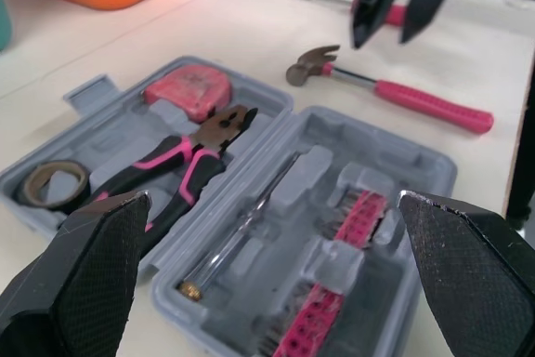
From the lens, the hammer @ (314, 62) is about 35.9 cm away.
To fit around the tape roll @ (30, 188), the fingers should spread 4.4 cm.
